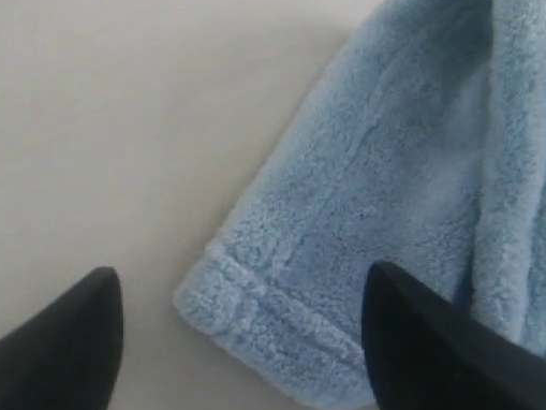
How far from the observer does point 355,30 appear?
18.2cm

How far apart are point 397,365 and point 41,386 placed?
0.064 m

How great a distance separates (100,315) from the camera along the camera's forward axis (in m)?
0.100

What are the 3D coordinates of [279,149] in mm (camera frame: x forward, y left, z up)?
(160, -2, 17)

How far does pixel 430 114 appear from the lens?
0.183 meters

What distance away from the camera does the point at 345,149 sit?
0.170 meters

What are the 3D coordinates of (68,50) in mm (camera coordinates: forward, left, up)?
(136, 54, 40)

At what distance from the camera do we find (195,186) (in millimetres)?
146

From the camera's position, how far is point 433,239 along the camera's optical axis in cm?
16.9

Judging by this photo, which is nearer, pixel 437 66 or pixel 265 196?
pixel 265 196

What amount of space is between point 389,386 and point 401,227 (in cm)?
7.2

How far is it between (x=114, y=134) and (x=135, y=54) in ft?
0.080

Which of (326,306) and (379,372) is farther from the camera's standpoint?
(326,306)

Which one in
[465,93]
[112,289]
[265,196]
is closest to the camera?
[112,289]

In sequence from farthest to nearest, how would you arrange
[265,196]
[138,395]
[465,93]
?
1. [465,93]
2. [265,196]
3. [138,395]

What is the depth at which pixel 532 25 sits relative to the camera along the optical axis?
0.152 meters

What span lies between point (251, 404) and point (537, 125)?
11.0 cm

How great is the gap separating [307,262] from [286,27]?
75mm

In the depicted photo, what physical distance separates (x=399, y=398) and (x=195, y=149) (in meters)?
0.082

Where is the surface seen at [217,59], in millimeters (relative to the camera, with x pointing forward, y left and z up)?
(156, 17, 43)

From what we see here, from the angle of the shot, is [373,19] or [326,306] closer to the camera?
[326,306]

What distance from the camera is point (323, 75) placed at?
0.173 meters

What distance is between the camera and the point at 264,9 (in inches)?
6.53
